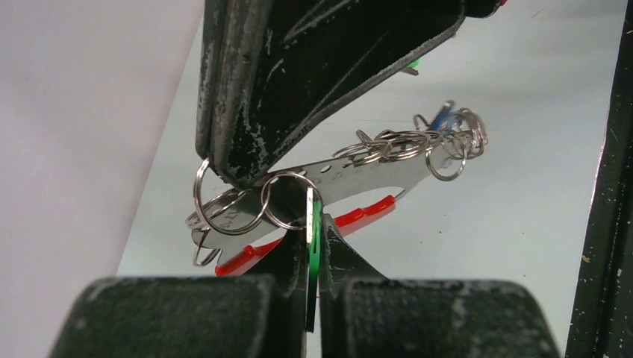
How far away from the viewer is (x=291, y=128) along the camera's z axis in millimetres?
84

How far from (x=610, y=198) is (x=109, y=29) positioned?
29.41 inches

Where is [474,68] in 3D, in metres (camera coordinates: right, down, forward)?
(0.193, -0.137, 0.395)

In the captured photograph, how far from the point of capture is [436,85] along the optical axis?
1.358ft

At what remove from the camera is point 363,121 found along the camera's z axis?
0.45 meters

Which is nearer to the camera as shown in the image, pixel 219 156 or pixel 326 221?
pixel 219 156

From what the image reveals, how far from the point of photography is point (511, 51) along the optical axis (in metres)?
0.38

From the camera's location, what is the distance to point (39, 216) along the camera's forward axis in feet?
1.70

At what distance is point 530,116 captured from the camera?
355 mm

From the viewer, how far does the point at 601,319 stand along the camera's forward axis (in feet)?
0.95

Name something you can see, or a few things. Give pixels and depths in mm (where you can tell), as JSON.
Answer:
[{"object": "blue key", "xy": [445, 118]}, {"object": "silver ring", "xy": [228, 213]}, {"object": "keyring", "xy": [319, 195]}, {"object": "flat grey tag", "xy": [351, 175], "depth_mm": 147}, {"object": "green key", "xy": [313, 261], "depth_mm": 89}]

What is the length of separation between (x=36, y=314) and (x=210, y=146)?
686 millimetres

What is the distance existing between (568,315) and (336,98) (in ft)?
1.14

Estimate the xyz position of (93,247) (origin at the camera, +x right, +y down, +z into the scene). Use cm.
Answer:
(-42.0, 12.7, 59.4)

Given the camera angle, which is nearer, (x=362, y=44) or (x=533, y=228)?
(x=362, y=44)

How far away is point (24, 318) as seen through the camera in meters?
0.53

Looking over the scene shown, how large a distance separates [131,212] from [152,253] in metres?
0.11

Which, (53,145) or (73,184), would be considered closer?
(53,145)
